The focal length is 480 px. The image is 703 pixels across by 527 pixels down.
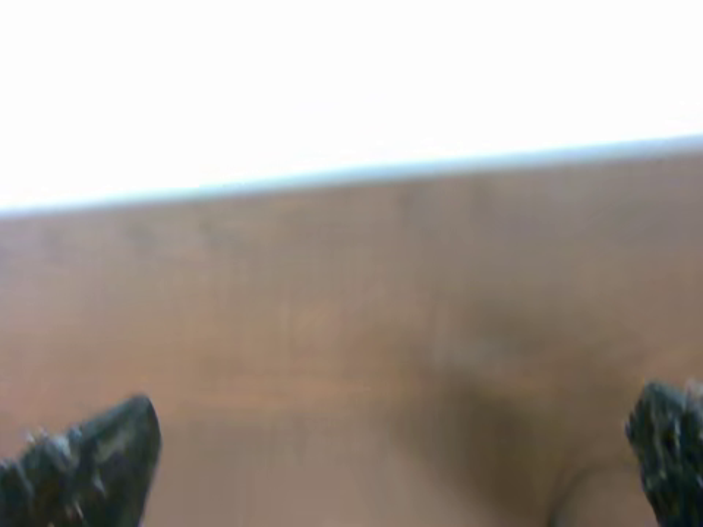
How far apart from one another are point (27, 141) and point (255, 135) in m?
0.298

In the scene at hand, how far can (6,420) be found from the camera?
1.438 ft

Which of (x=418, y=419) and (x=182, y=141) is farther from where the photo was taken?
(x=182, y=141)

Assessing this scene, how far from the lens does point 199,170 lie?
65.8 cm

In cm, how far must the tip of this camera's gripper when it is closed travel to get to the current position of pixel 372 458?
29.5

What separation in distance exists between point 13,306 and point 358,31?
48.6cm

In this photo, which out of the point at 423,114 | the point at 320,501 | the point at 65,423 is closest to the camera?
the point at 320,501

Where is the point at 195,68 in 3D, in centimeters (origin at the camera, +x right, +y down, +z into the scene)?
(-18.0, -22.7, 56.0)

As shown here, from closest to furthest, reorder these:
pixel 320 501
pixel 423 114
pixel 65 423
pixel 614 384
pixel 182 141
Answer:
pixel 320 501, pixel 614 384, pixel 65 423, pixel 423 114, pixel 182 141

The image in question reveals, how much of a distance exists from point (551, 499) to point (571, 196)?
14.06 inches

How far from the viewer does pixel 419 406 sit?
390 millimetres

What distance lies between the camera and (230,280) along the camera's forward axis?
0.527m

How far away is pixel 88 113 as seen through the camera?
1.992ft

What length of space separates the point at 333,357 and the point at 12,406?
29.3 cm

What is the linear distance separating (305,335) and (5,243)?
0.442m

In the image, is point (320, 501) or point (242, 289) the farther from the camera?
point (242, 289)

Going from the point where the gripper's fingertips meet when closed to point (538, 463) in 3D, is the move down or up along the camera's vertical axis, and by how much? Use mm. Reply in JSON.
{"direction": "down", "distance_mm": 114}

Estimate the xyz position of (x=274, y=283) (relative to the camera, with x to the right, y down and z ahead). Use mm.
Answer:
(-81, 21, 516)

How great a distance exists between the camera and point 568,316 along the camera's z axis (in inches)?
16.98

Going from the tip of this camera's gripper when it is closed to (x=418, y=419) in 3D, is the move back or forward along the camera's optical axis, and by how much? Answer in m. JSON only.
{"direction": "forward", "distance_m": 0.288}

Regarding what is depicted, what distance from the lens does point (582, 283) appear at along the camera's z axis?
1.501 ft

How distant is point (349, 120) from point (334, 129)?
2.2 centimetres

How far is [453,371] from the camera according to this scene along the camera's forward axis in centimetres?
40.9

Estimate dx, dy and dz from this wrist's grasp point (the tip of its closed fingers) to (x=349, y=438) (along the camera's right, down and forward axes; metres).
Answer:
(-0.007, 0.105, 0.285)

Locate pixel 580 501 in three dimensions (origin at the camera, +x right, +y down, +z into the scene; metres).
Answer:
(0.161, 0.167, 0.321)

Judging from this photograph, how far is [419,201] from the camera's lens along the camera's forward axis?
0.583 m

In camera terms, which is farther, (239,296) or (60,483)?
(239,296)
